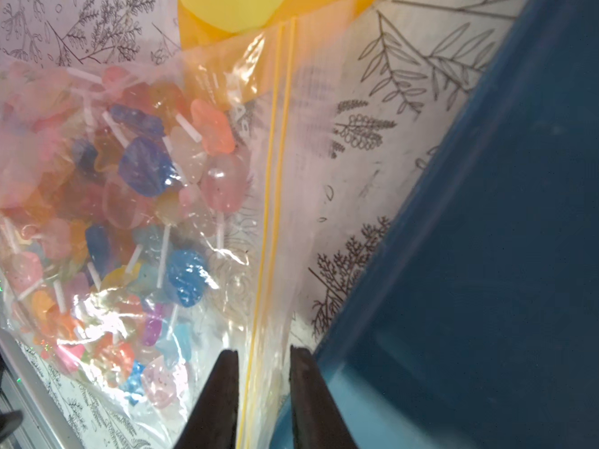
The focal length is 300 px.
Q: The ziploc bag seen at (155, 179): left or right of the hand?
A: Left.
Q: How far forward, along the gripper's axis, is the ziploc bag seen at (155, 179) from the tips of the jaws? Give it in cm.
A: 5.5 centimetres.
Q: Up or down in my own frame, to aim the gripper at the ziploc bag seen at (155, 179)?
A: Up.
